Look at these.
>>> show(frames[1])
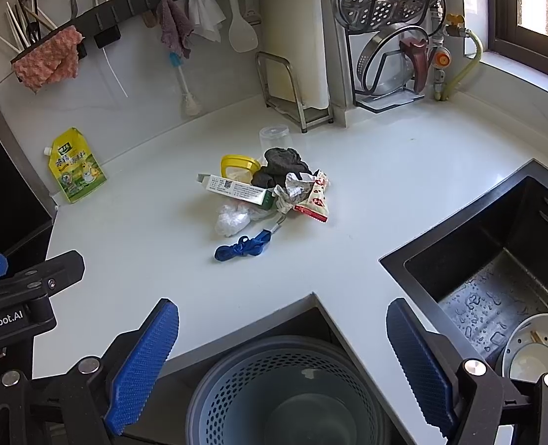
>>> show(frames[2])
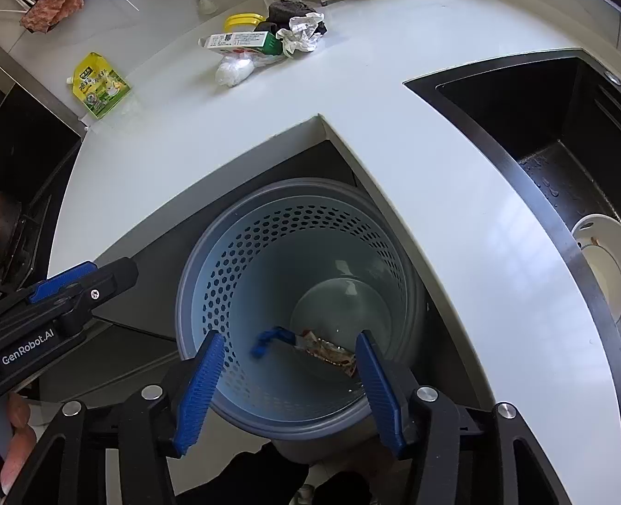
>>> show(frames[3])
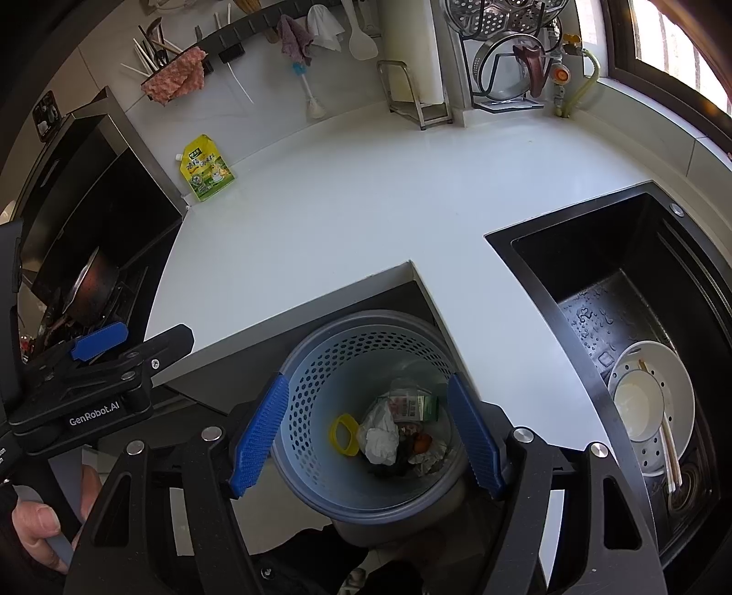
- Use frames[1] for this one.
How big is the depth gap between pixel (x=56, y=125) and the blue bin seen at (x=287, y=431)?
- 9.0 cm
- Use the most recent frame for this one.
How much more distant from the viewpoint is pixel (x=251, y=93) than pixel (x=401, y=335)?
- 13.8 cm
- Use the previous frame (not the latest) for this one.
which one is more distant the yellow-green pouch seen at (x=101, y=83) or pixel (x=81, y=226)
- The yellow-green pouch seen at (x=101, y=83)
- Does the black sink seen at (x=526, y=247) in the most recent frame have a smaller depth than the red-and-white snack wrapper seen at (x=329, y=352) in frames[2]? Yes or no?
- Yes
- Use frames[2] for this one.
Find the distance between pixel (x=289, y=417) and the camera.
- 24.5 cm
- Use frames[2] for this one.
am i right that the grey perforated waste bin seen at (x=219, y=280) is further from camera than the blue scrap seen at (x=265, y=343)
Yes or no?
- No
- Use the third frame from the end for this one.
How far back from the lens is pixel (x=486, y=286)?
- 50.0 cm
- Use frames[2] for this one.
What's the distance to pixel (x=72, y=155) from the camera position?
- 52.9 cm
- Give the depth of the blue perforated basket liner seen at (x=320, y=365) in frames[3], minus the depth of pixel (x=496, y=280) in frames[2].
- 26.2 cm
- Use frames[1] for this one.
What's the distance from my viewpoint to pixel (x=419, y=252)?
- 37.2 cm
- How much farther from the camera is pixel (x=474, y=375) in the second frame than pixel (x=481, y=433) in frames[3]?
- 6.6 cm
